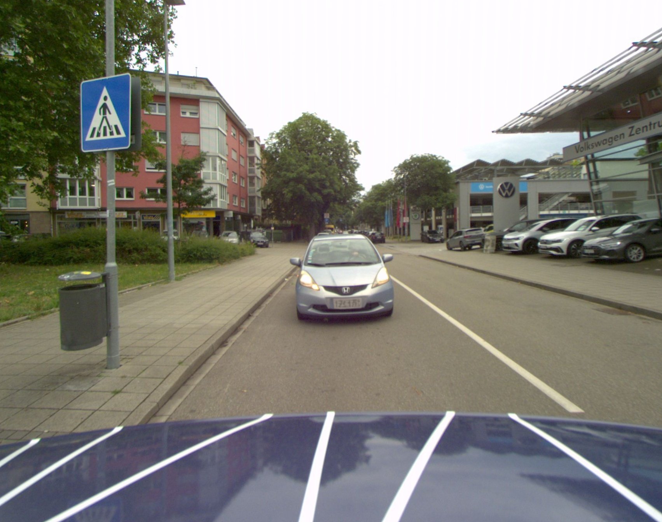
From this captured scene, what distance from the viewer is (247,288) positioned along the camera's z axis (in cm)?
1023

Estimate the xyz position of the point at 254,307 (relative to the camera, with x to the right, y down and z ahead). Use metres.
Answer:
(-1.67, 1.00, 7.75)

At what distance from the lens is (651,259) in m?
11.7

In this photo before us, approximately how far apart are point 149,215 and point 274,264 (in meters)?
23.0

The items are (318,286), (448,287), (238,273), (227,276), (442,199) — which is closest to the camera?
(318,286)

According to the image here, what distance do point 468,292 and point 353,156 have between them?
38.1 m

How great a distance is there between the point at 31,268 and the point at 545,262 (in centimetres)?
2102

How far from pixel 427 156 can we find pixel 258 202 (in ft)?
79.4

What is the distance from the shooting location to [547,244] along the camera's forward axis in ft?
50.2

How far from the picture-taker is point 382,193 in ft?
239

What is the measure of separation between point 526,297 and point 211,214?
33270mm

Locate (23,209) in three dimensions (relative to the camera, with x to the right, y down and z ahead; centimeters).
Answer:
(-2748, -467, 3135)

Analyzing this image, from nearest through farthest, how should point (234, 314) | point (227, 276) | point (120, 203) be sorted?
point (234, 314), point (227, 276), point (120, 203)

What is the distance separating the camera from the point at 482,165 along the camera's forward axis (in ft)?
149

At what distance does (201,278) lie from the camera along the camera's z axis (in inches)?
486

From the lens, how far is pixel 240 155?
45.8 metres

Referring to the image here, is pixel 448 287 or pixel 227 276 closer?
pixel 448 287

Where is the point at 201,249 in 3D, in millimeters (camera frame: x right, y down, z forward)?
(-5912, -548, 16105)

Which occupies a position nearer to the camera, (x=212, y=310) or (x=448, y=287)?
(x=212, y=310)

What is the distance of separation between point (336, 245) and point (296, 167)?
32888 millimetres

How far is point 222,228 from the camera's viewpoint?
1564 inches

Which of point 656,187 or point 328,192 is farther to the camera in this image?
point 328,192

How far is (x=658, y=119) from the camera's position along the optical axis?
42.3 ft
